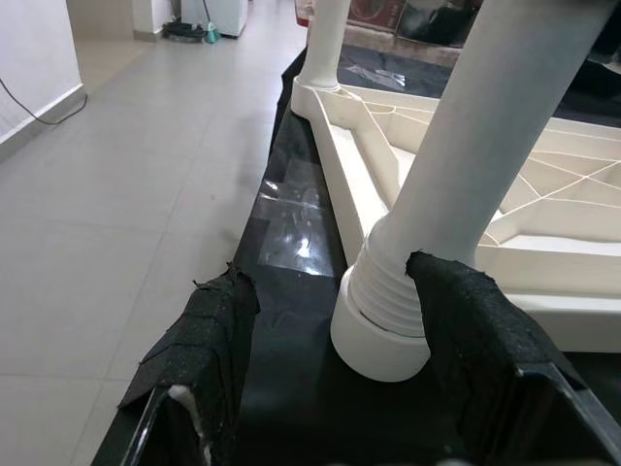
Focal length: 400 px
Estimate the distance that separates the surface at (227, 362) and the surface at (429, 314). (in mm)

~52 millimetres

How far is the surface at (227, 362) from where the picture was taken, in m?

Depth: 0.074 metres.

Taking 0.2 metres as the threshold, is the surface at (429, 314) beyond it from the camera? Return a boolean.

false

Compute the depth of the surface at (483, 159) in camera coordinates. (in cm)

About 12.0 centimetres from the camera.

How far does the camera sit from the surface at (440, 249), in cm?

13.9 centimetres, roughly.

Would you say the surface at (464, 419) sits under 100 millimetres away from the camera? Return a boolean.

true

